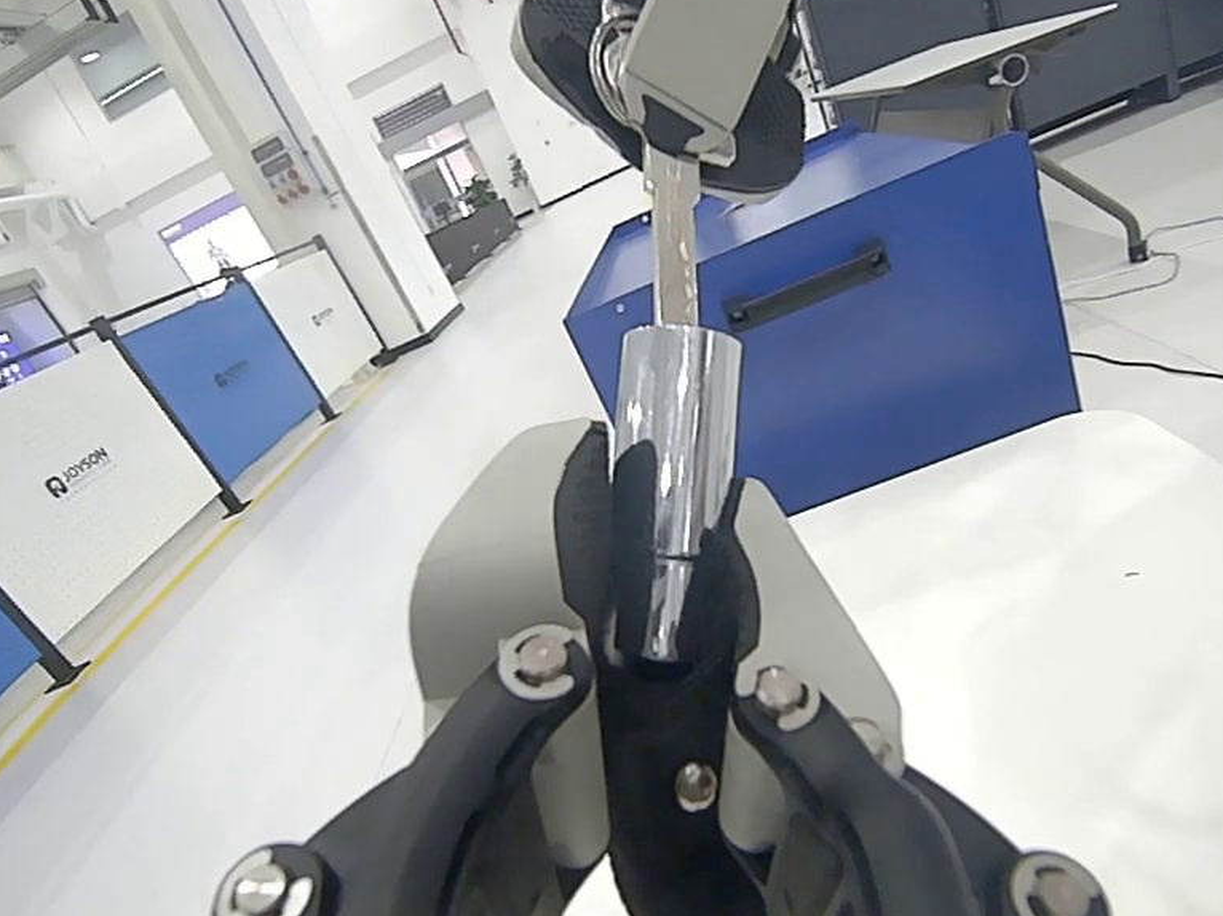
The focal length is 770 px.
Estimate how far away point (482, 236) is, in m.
7.488
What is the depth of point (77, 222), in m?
5.606
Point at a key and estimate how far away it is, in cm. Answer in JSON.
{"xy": [672, 246], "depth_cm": 13.0}
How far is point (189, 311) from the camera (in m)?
4.285
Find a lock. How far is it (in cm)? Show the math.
Position in the image: (680, 439)
Opposite edges: (661, 660), (682, 323)
Apparent size = √((682 - 661)² + (660 - 323)²) = 338 px
Actual size ≈ 5.1 cm
Distance from the camera = focal length · actual size / apparent size = 770 · 5.1 / 338 = 11.6 cm
